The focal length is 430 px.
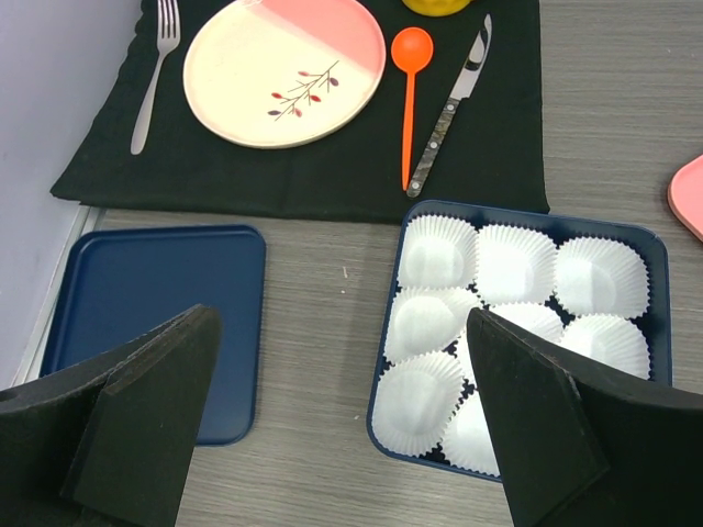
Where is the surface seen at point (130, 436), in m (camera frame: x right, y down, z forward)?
(-0.046, 0.035, 0.089)

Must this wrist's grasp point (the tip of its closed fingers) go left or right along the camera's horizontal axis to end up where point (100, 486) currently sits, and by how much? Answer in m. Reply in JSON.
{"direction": "left", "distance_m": 0.043}

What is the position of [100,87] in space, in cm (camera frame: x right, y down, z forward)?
(-28.2, -20.0, 47.7)

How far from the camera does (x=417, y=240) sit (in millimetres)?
349

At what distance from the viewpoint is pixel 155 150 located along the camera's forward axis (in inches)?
16.65

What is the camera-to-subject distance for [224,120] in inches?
16.50

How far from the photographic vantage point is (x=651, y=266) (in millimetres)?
305

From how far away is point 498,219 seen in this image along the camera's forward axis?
1.087ft

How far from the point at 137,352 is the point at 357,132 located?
0.344 meters

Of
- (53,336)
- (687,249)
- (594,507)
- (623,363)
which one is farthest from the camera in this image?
(53,336)

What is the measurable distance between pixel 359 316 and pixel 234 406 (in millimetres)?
122

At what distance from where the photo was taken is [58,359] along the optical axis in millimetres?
370

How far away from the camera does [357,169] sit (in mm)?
391

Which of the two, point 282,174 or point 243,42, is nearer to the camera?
point 282,174

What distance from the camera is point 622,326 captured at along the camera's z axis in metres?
0.299

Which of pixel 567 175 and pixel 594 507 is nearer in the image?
pixel 594 507

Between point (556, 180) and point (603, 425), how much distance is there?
0.350 m

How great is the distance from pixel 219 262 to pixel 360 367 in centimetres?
15.6

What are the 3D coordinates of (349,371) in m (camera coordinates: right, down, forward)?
(-0.002, 0.084, 0.341)

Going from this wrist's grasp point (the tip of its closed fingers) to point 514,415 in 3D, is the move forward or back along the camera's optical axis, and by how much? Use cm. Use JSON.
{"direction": "back", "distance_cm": 4.0}

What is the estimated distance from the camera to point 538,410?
0.095m

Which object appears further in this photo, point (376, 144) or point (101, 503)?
point (376, 144)

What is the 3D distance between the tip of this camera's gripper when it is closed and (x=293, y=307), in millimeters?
219

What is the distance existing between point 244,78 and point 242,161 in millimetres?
98

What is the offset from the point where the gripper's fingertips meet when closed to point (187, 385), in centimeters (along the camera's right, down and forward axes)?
(-4.3, 1.5, -3.0)

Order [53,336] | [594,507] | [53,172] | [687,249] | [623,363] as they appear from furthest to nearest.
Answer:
[53,172] > [53,336] > [687,249] > [623,363] > [594,507]

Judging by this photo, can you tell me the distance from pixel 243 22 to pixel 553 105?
0.332 meters
